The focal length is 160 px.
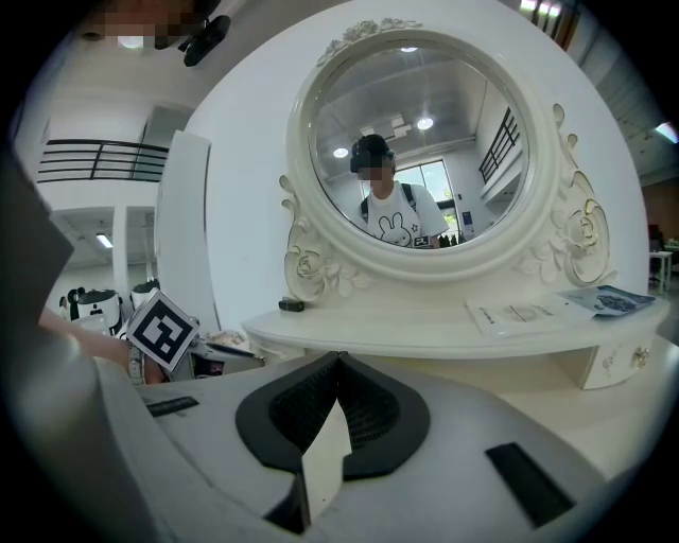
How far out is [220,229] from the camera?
628 millimetres

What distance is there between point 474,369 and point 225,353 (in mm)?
350

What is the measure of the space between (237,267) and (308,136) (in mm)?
520

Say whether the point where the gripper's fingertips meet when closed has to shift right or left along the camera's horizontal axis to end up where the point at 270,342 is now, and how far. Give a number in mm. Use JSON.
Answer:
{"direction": "left", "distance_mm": 105}

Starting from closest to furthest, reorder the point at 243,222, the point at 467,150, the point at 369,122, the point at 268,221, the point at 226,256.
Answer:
the point at 467,150
the point at 369,122
the point at 268,221
the point at 243,222
the point at 226,256

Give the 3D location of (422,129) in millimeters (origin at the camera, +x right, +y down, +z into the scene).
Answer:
(158, -268, 226)

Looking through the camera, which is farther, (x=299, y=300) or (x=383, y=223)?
(x=299, y=300)

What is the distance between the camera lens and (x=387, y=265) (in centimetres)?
24.6

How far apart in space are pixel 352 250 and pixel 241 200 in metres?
0.51

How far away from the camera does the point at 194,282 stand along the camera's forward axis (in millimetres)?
671

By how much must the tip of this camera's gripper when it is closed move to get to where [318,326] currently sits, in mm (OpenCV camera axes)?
(-27, 39, 147)

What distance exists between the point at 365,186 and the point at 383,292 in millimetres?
202

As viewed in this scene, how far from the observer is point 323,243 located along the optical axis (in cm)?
31.4

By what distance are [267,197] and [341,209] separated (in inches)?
10.78

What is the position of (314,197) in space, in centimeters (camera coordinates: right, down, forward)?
(-5.0, -14.4, 29.8)

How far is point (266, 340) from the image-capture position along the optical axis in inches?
9.25

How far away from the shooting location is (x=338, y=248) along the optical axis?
0.29 m

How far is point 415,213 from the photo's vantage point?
0.826 ft

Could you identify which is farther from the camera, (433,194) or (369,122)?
(369,122)

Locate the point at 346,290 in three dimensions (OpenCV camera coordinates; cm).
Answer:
(1.2, 3.8, 30.3)

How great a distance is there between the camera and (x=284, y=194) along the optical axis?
0.34 meters

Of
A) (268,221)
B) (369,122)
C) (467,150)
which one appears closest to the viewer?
(467,150)

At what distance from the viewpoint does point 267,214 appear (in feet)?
1.44

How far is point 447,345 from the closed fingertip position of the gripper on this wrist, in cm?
12.1

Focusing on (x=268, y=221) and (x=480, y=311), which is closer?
(x=480, y=311)

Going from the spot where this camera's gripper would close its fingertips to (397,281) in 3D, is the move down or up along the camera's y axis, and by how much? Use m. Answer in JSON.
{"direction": "up", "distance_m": 0.035}

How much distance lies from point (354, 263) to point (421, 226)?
0.13m
